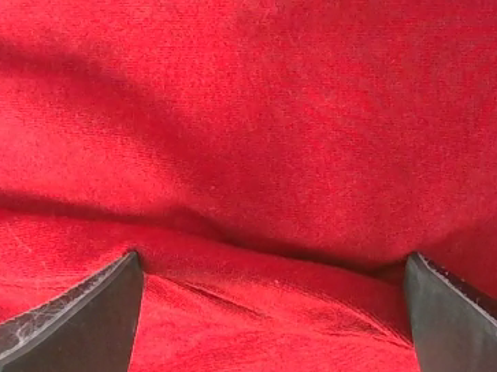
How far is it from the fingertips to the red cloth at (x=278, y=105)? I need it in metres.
0.045 meters

